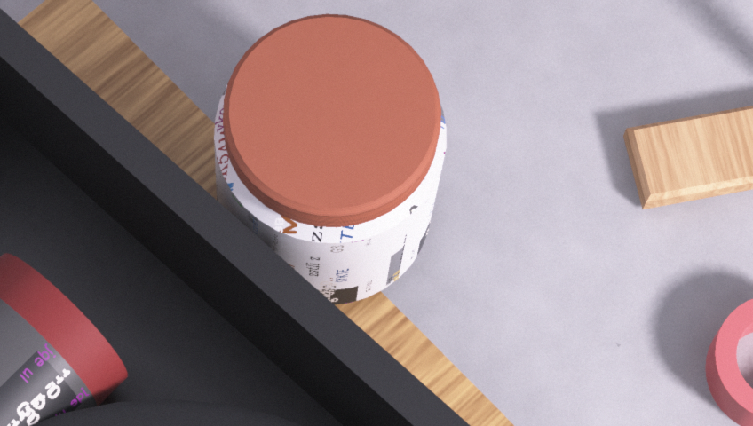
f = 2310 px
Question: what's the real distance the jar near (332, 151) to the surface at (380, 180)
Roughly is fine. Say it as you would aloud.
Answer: two centimetres

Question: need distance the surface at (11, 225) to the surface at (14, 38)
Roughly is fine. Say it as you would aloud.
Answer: eight centimetres

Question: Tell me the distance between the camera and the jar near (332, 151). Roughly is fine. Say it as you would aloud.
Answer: seventy-six centimetres

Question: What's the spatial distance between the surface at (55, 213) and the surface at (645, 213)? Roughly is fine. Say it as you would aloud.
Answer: twenty-two centimetres

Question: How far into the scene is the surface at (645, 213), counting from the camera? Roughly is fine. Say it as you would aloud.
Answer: eighty-six centimetres

